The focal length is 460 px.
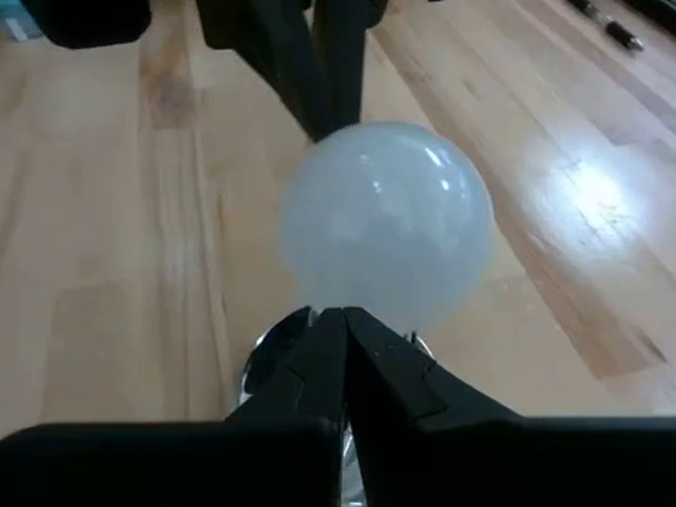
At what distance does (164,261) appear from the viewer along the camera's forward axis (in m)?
0.269

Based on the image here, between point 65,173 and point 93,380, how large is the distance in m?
0.162

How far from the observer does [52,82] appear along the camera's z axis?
37.2cm

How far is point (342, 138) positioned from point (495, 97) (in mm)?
323

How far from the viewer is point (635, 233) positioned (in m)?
0.315

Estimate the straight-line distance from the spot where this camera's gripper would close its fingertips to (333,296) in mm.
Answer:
19

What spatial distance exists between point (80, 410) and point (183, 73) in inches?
11.68

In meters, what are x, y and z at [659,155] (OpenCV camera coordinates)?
(0.253, -0.077, 0.371)

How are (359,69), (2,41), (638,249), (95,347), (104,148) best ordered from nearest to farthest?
1. (359,69)
2. (95,347)
3. (638,249)
4. (104,148)
5. (2,41)

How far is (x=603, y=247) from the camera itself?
305mm

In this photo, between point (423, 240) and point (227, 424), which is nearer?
point (227, 424)

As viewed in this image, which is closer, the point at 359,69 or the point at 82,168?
the point at 359,69

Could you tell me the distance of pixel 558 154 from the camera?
36.2 centimetres

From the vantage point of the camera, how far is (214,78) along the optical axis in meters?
0.393

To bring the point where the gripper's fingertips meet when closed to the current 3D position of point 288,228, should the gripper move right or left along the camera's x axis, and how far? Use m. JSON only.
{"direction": "left", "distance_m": 0.019}

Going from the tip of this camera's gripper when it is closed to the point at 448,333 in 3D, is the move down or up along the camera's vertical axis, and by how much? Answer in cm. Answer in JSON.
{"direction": "down", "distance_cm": 2.6}

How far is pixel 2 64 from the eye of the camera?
381 millimetres

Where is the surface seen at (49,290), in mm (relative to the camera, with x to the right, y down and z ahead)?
(-164, 21, 250)

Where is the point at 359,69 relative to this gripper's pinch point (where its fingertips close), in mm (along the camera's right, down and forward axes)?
(2, -75, 33)

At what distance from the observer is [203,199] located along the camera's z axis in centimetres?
30.3

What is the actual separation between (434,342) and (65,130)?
0.308 metres

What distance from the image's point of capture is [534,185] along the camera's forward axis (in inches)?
13.28

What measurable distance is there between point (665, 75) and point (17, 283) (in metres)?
0.571

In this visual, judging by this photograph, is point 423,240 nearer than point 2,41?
Yes

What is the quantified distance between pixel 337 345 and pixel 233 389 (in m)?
0.159

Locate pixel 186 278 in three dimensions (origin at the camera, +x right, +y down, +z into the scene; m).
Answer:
(-0.089, 0.014, 0.264)

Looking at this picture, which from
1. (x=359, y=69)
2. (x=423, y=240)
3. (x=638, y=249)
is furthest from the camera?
(x=638, y=249)
